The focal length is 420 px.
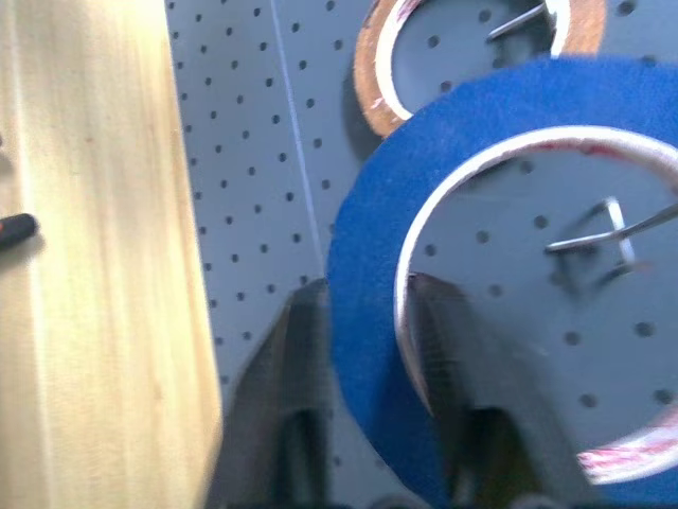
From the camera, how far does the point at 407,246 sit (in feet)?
0.330

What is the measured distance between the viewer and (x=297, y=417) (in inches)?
2.56

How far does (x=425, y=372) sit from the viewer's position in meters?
0.089

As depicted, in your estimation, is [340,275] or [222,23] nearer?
[340,275]

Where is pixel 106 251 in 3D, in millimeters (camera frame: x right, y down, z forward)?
(-131, -3, 239)

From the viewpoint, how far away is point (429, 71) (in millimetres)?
192

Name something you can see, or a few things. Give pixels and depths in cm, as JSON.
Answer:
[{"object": "metal hook", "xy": [611, 235], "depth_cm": 15.6}]

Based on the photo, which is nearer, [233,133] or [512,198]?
[512,198]

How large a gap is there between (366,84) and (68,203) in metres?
0.172

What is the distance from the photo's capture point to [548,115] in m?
0.093

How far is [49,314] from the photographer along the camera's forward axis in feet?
0.680

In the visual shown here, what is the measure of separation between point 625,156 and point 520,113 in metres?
0.024

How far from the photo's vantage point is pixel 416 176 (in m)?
0.101

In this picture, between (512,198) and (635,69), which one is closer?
(635,69)

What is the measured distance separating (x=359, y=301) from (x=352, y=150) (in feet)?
0.430

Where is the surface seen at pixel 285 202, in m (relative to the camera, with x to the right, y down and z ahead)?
(-0.027, -0.031, 0.235)

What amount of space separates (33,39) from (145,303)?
162 mm

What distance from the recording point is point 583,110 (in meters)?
0.091
